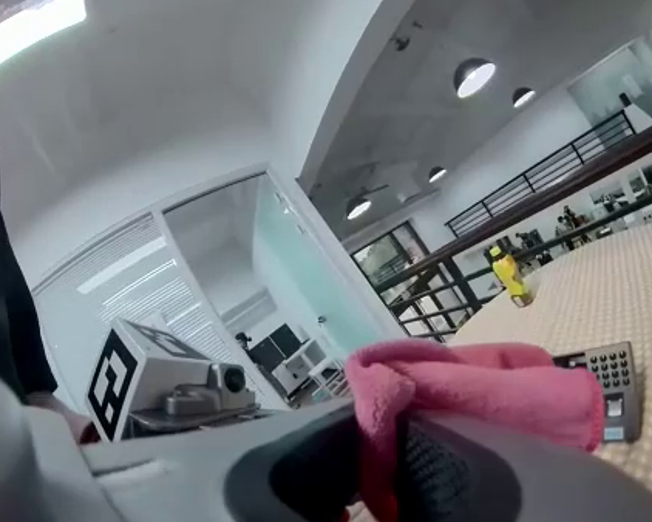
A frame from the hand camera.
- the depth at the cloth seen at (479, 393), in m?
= 0.077
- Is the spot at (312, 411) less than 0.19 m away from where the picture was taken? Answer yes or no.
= Yes
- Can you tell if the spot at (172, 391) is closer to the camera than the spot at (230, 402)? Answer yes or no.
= Yes
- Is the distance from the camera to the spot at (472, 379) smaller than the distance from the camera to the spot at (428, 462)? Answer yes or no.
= No
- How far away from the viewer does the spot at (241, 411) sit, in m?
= 0.145
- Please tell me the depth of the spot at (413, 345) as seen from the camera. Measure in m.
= 0.099
